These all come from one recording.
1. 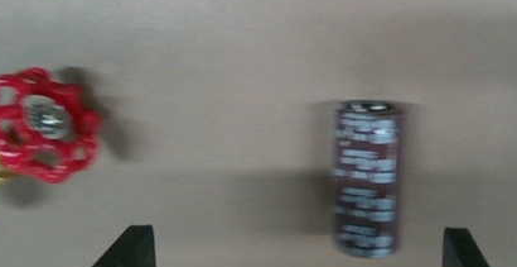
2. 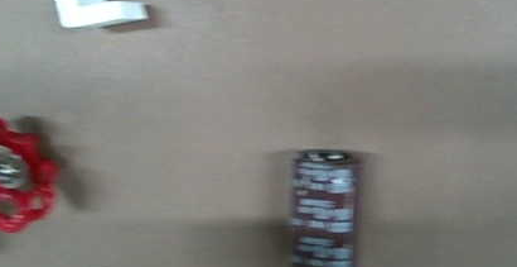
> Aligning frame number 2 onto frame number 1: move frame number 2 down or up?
up
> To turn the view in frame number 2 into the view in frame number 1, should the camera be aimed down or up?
down
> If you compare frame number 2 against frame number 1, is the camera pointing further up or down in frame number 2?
up
